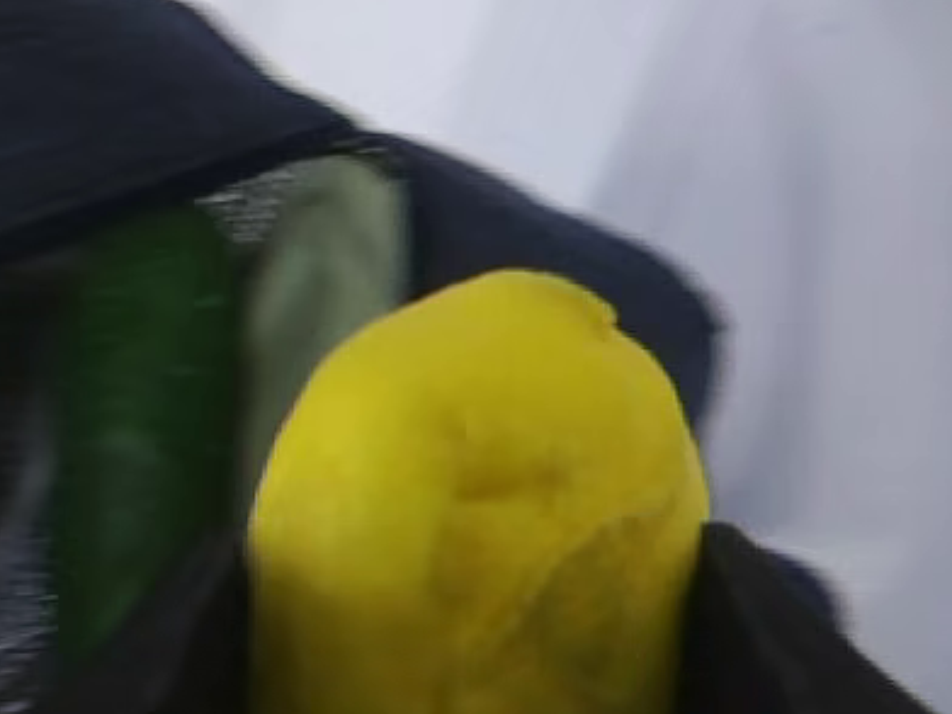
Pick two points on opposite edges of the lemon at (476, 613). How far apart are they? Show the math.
Actual size: about 4.1 cm
Edges: (250, 578), (677, 645)
Size in pixels = sqrt((677 - 250)^2 + (645 - 578)^2) = 432 px
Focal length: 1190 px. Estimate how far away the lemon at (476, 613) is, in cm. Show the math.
Depth = focal length * actual size / size in pixels = 1190 * 4.1 / 432 = 11.3 cm
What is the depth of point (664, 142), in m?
0.401
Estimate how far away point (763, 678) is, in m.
0.093
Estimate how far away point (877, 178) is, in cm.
35.2
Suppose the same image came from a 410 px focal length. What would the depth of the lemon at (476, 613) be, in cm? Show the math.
Depth = focal length * actual size / size in pixels = 410 * 4.1 / 432 = 3.9 cm
